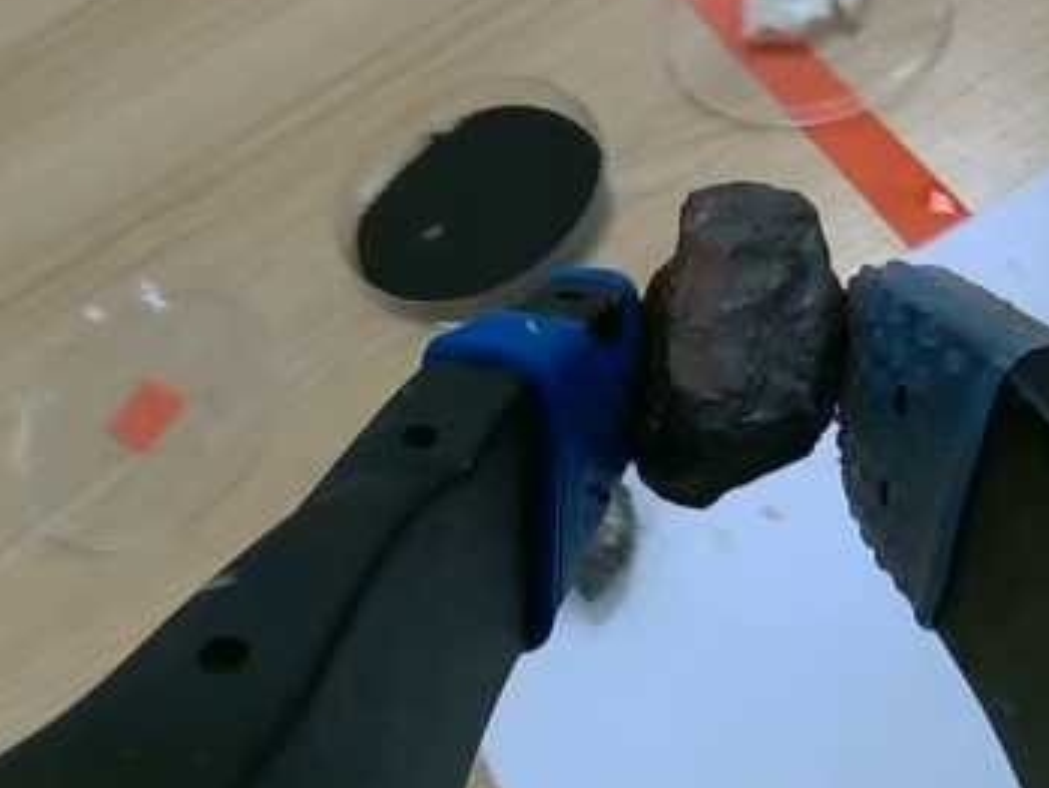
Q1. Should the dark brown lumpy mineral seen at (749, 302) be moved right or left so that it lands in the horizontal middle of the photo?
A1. left

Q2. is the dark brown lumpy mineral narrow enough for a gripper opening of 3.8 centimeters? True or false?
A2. true

